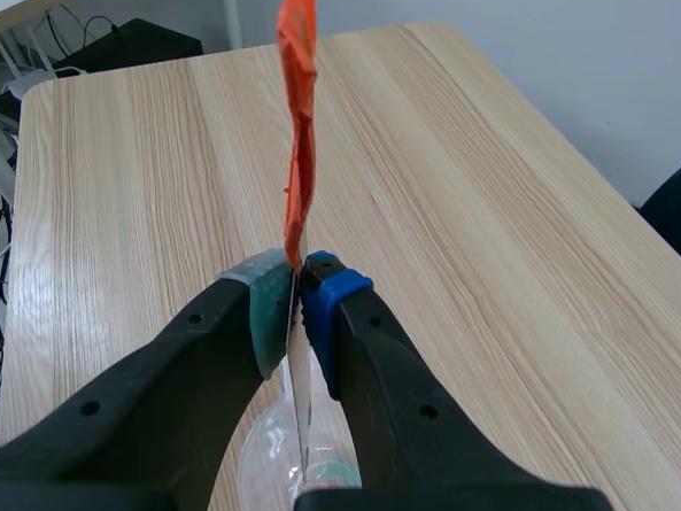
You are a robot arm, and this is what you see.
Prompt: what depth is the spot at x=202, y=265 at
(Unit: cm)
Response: 41.0 centimetres

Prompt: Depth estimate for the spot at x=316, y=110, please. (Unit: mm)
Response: 550 millimetres

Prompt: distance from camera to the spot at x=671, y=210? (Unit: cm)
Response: 54.2 centimetres

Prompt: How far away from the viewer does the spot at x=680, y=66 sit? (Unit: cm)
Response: 60.4 centimetres

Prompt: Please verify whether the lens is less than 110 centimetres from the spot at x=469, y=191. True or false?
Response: True

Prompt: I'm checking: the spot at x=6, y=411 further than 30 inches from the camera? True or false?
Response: False

